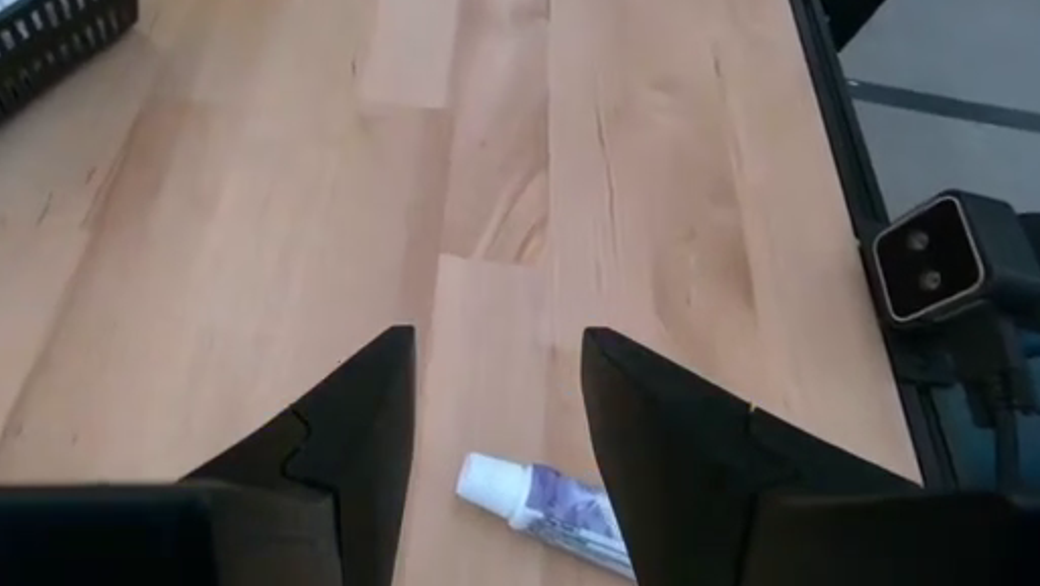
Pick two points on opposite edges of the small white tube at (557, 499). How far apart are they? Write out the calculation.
Real size ≈ 2.0 cm
Opposite edges: (541, 538), (567, 478)
Size in pixels = sqrt((567 - 541)^2 + (538 - 478)^2) = 65 px
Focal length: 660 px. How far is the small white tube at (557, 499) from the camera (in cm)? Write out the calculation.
Distance from the camera = focal length * real size / size in pixels = 660 * 2.0 / 65 = 20.3 cm
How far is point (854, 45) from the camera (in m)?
1.71
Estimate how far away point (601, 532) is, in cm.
20.6
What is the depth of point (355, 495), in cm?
6.6
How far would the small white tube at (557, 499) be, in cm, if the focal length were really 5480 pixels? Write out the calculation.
Distance from the camera = focal length * real size / size in pixels = 5480 * 2.0 / 65 = 168.6 cm
